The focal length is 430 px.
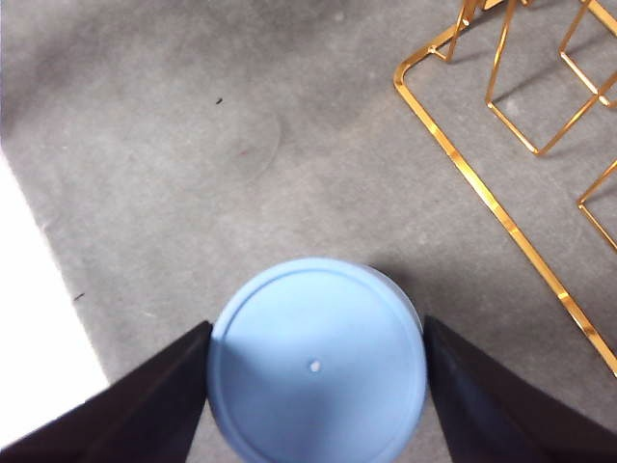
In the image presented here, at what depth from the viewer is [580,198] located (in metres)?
0.239

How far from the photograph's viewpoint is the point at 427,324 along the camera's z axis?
0.118 meters

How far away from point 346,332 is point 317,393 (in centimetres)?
1.6

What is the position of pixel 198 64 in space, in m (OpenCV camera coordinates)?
(-0.083, -0.117, 0.308)

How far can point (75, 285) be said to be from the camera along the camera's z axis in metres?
0.288

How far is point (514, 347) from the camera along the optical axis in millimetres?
238

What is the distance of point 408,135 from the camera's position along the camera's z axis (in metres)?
0.272

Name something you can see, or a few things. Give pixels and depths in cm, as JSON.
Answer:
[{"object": "white strip", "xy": [40, 367], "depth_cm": 28.0}]

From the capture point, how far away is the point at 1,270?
299mm

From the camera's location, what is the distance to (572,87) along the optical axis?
262mm

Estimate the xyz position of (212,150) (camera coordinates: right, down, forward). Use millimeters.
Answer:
(-70, -53, 292)

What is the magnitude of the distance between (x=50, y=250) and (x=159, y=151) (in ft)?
0.325

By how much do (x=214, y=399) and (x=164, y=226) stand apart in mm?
198

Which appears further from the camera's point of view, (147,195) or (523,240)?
(147,195)

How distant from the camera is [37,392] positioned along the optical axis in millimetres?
277

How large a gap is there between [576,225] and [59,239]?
32.5cm

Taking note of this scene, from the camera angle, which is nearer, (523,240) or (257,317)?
(257,317)
